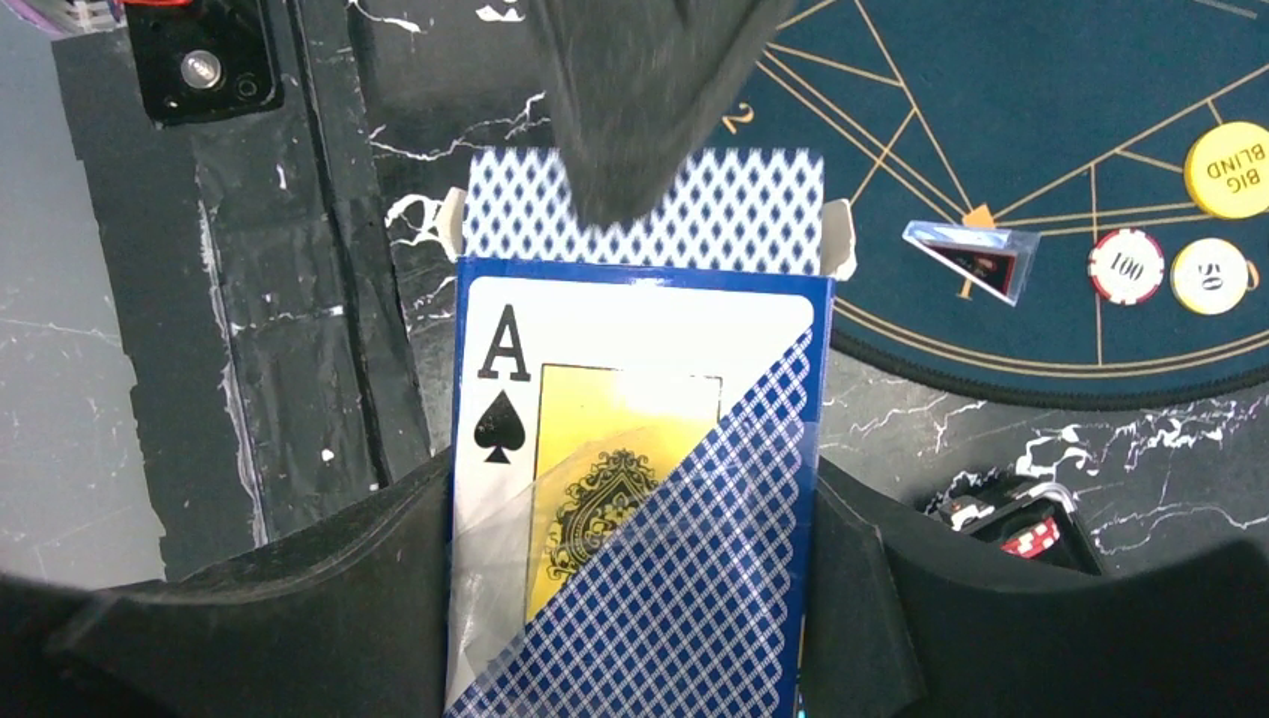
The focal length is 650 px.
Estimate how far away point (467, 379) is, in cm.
11.4
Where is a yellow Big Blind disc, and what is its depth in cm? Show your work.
Pixel: (1227, 163)
Opposite edges: (1226, 123), (1226, 219)
Size in pixels = 219 - 123 = 96 px
Real size ≈ 5.1 cm
Depth = focal length × real size / size in pixels = 650 × 5.1 / 96 = 34.5 cm
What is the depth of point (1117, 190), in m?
0.346
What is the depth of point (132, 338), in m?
0.341
